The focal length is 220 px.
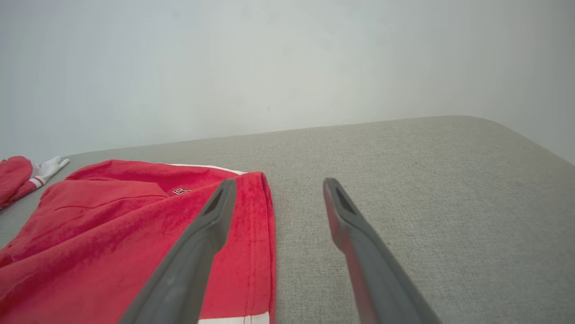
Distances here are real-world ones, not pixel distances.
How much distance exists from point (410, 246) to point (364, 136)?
217 millimetres

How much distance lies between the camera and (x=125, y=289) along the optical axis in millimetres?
172

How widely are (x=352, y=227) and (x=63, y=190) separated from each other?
0.995 ft

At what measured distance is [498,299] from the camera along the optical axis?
14.9cm

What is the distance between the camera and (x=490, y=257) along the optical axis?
17.3cm

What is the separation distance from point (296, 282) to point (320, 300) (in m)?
0.02

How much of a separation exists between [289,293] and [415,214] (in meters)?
0.14

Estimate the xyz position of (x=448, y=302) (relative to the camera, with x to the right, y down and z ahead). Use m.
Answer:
(0.115, 0.102, 0.153)

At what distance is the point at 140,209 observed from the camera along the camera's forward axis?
0.648ft

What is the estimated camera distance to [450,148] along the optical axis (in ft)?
1.01

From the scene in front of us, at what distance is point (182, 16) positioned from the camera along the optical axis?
1.599ft

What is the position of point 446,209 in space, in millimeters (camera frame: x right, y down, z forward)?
(158, 50, 217)

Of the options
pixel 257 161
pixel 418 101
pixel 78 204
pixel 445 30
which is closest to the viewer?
pixel 78 204

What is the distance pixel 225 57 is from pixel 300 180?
0.40 m

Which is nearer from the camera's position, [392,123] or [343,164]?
[343,164]

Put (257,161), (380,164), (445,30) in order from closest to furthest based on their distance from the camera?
(380,164)
(257,161)
(445,30)

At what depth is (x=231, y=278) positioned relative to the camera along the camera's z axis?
7.11 inches

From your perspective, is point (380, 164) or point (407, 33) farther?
point (407, 33)

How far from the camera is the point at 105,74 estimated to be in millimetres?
563

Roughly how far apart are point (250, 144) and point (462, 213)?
30.9 cm

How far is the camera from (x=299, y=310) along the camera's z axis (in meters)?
0.16

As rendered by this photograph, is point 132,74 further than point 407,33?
Yes

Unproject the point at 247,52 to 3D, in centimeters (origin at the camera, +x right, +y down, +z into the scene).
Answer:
(-9.6, -25.3, 51.8)
